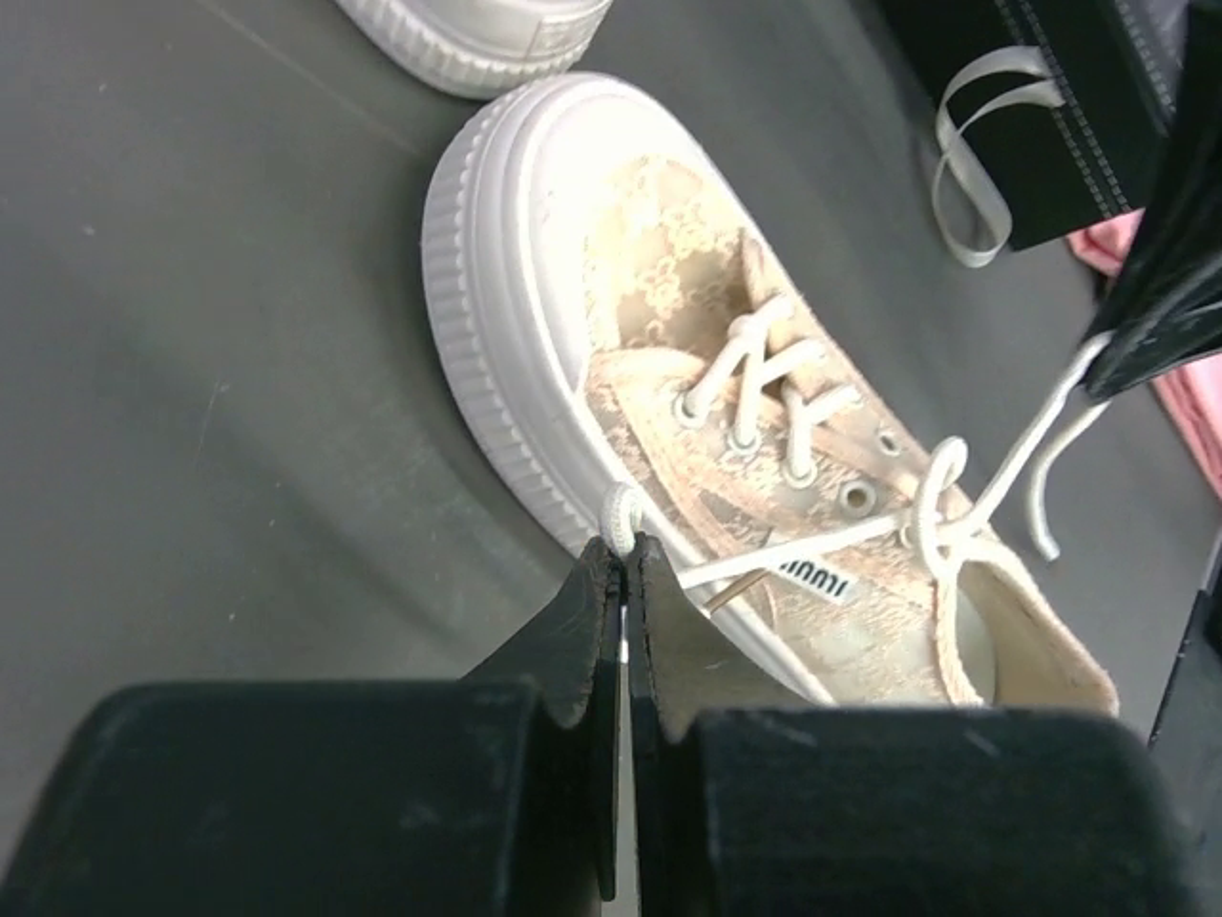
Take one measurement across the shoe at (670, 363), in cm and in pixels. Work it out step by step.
True span ~ 19.3 cm
Endpoints: (424, 219), (1026, 571)
Span in the image = sqrt((1026 - 424)**2 + (571 - 219)**2) = 697 px
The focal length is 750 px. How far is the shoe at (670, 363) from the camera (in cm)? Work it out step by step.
Depth = focal length * true span / span in the image = 750 * 19.3 / 697 = 20.8 cm
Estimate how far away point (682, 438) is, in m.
0.187
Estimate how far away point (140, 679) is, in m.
0.162
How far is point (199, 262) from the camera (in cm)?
17.8
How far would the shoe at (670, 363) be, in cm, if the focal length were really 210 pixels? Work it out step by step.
Depth = focal length * true span / span in the image = 210 * 19.3 / 697 = 5.8 cm
